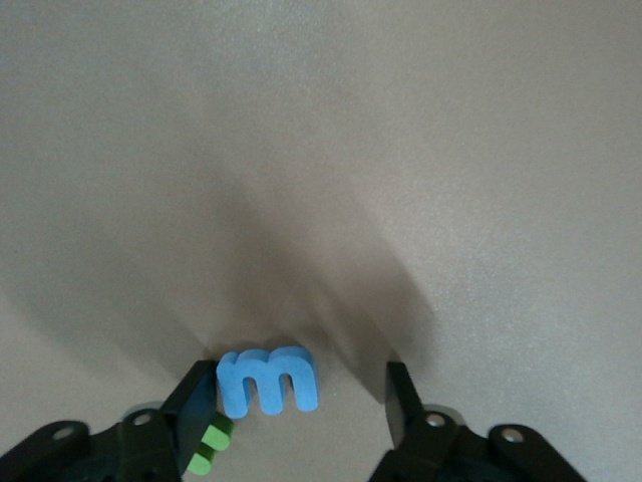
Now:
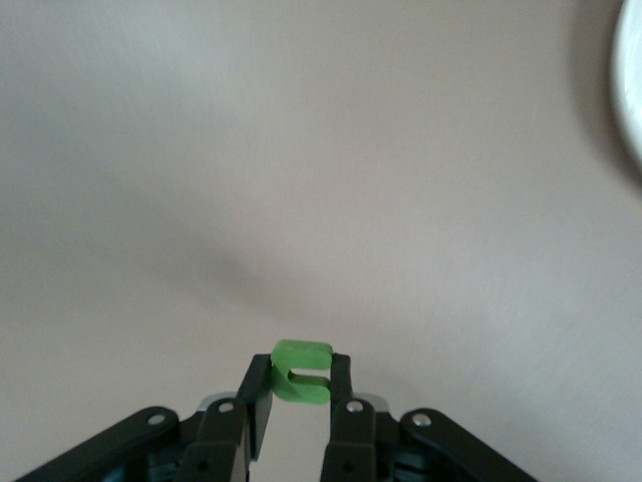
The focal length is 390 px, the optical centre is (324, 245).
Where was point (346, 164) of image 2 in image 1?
[437, 53]
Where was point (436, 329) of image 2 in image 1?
[483, 369]
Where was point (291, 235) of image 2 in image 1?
[304, 149]
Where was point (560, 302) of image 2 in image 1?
out of view
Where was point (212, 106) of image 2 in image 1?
out of view
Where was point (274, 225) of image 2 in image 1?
[281, 123]
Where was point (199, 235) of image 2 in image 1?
[150, 100]
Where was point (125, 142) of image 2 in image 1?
out of view
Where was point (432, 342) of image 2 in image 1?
[469, 386]
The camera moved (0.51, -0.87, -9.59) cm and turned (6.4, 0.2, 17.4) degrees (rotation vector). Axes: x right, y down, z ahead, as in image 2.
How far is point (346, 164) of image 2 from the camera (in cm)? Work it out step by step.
In image 1: (437, 53)
Lens distortion: small
Without the rotation = (437, 53) rotated by (-6.4, -0.2, -17.4) degrees = (377, 81)
Parallax in y = 81 − 164 = -83 px
Pixels from centre = 81 − 245 = -164 px
Depth = (focal length × move down − pixels from centre × move ahead) ÷ parallax = (390 × (-0.87) − (-164) × (-9.59)) ÷ (-83) = (-339.3 − 1572.76) ÷ (-83) = -1912.06 ÷ (-83) = 23.0 cm
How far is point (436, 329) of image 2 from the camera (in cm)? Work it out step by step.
In image 1: (483, 369)
Lens distortion: small
Without the rotation = (483, 369) rotated by (-6.4, -0.2, -17.4) degrees = (525, 362)
Parallax in x = 525 − 436 = 89 px
Pixels from centre = 525 − 324 = 201 px
Depth = (focal length × move right − pixels from centre × move ahead) ÷ parallax = (390 × 0.51 − 201 × (-9.59)) ÷ 89 = (198.9 − (-1927.59)) ÷ 89 = 2126.49 ÷ 89 = 23.9 cm
